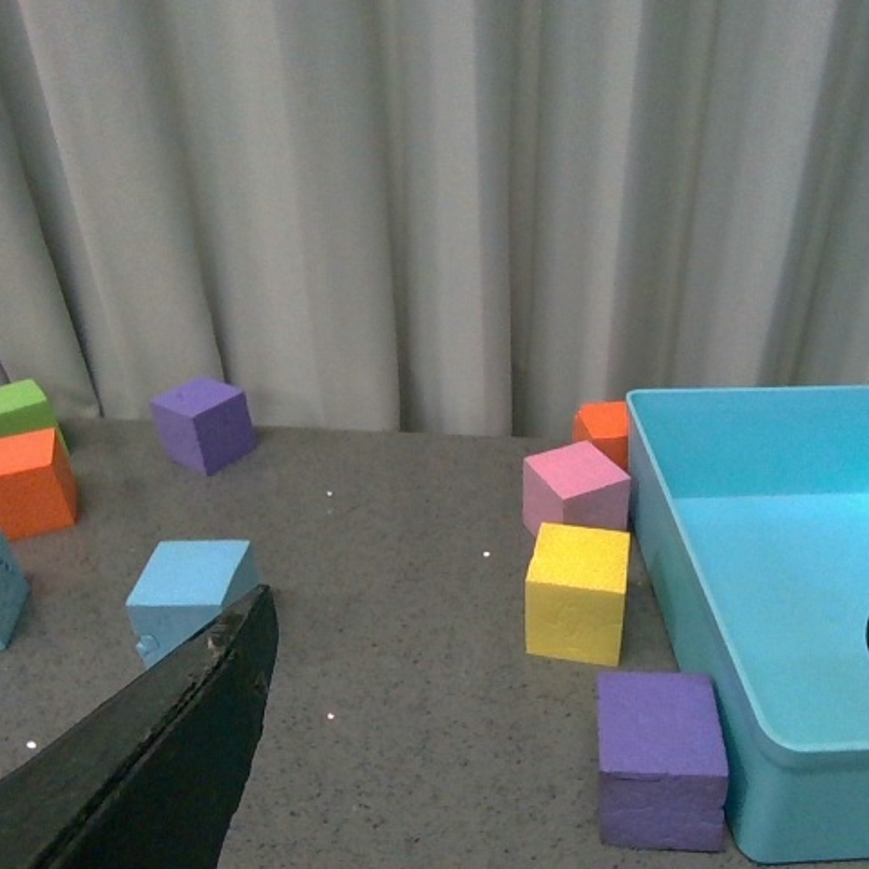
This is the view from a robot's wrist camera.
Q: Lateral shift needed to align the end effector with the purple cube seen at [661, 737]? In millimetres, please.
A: 69 millimetres to the right.
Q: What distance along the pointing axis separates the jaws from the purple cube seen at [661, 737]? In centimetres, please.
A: 15.0 centimetres.
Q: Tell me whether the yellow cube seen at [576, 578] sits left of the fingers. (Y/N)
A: N.
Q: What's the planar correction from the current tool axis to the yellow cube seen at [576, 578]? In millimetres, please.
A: 38 millimetres to the right; 218 millimetres down.
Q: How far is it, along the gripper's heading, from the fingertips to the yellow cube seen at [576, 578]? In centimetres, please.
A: 26.0 centimetres.
